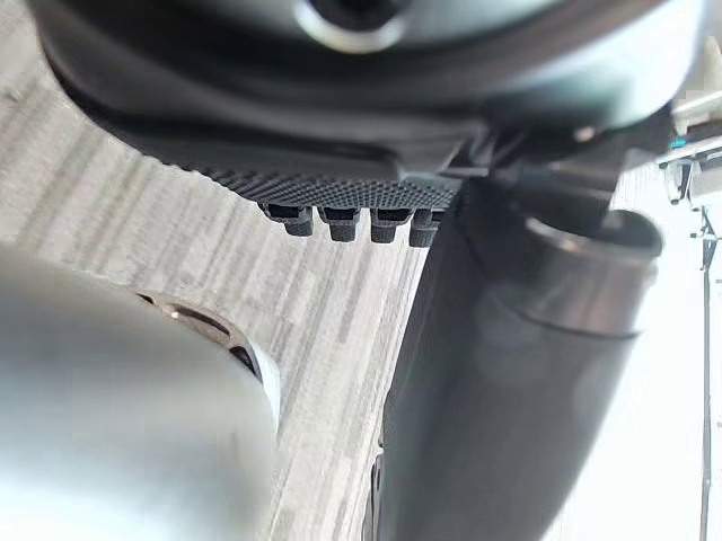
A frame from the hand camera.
> Which one is less deep in the scene, the spot at pixel x=324, y=436 or the spot at pixel x=53, y=315?
1) the spot at pixel x=53, y=315
2) the spot at pixel x=324, y=436
1)
> Need to know the nearer one: the spot at pixel x=333, y=499 or the spot at pixel x=88, y=312.
1) the spot at pixel x=88, y=312
2) the spot at pixel x=333, y=499
1)
> Camera-wise, the spot at pixel x=674, y=29 or the spot at pixel x=72, y=367, which is closer?
1) the spot at pixel x=674, y=29
2) the spot at pixel x=72, y=367
1)
> If I drew a straight line from the spot at pixel x=53, y=315 to the spot at pixel x=72, y=367, how long would it be?
0.6in
> How far back from the lens is the spot at pixel x=73, y=366?
1) 2.1in
2) 3.6in
2)
> how far the spot at pixel x=333, y=499 from the spot at pixel x=73, y=366
1) 82.2in
2) 30.0in
3) 49.6in
2)
